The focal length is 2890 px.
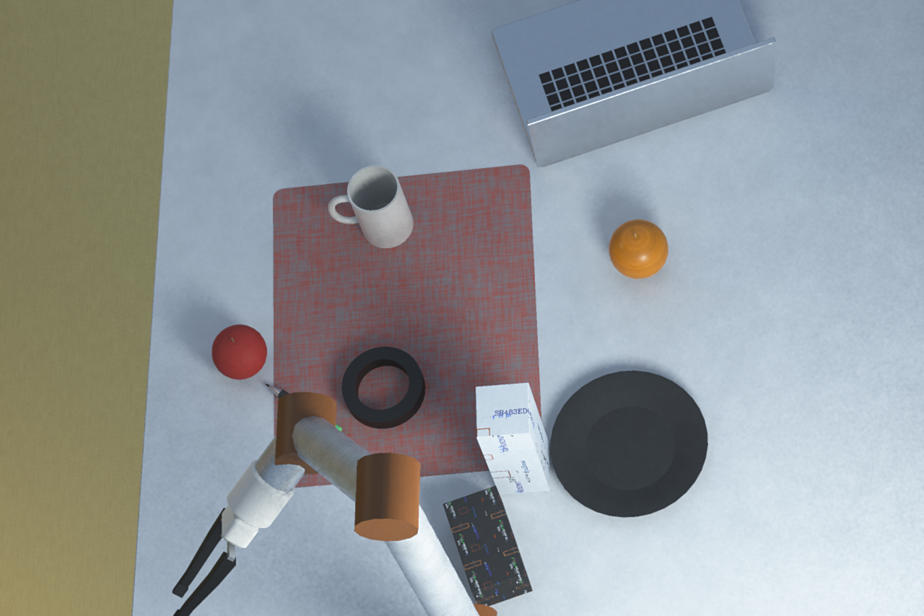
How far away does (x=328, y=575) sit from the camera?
3.900 meters

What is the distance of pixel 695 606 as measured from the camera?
12.470 feet

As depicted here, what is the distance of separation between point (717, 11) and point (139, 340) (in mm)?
1389

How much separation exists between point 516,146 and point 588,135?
0.143 m

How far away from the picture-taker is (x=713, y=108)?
410.0cm

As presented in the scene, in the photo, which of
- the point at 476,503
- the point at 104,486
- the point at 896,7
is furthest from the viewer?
the point at 104,486

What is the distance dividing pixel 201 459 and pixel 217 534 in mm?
458

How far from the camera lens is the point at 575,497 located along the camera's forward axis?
3.869m

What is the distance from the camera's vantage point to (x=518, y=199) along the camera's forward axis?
13.435 ft

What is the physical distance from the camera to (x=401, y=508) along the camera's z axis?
3154mm

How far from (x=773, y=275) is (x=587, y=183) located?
0.996 ft

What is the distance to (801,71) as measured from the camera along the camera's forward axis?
161.84 inches

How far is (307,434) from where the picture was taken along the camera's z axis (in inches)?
132.80

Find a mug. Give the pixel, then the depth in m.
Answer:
[377,206], 4.121 m

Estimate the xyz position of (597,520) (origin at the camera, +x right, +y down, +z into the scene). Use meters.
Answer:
(0.182, 0.285, 3.873)

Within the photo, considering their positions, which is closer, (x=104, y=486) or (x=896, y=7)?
(x=896, y=7)

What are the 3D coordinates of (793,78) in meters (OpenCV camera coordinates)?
(0.472, -0.327, 4.108)

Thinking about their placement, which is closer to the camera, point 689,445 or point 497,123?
point 689,445
